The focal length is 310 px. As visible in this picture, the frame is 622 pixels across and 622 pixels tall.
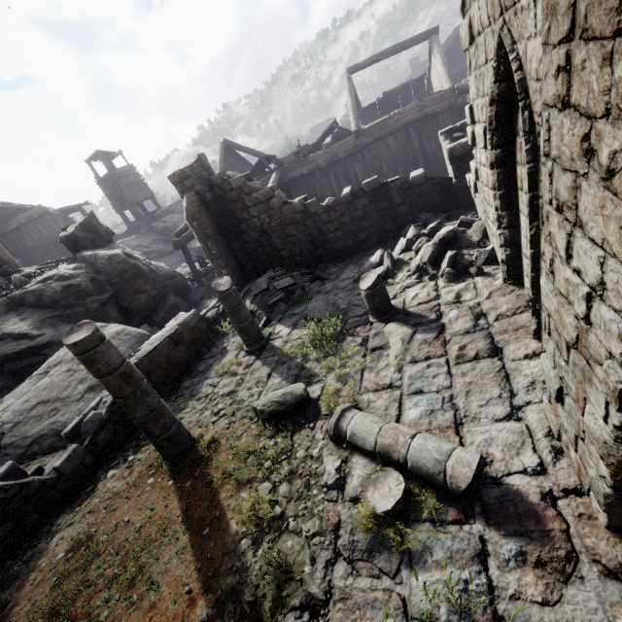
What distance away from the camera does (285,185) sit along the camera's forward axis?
1753 centimetres

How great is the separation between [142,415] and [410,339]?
533 centimetres

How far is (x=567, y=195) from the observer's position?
2174 millimetres

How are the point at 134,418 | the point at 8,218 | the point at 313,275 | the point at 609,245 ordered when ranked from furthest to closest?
the point at 8,218
the point at 313,275
the point at 134,418
the point at 609,245

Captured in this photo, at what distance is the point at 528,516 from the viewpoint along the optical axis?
131 inches

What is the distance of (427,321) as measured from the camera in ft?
22.4

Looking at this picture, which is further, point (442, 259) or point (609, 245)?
point (442, 259)

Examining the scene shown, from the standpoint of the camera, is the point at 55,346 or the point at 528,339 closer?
the point at 528,339

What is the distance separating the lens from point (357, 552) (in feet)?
12.2

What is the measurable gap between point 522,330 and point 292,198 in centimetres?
1505

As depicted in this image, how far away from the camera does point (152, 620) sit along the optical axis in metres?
3.84

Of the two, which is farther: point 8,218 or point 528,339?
point 8,218

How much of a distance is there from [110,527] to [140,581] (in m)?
1.43

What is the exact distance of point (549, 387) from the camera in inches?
136

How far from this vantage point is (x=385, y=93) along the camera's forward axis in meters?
20.0

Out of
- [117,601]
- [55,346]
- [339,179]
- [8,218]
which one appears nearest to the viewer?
[117,601]

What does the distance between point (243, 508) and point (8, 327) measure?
46.6ft

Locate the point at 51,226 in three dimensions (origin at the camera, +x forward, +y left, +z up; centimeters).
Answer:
(3089, 2573, 835)

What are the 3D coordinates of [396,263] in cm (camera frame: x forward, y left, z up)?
(930, -254, 141)

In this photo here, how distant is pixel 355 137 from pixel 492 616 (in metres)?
17.4

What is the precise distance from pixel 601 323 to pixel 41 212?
41103 mm

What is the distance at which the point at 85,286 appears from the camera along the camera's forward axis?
576 inches

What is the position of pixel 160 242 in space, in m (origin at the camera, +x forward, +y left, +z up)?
(32.62, 15.75, 7.19)
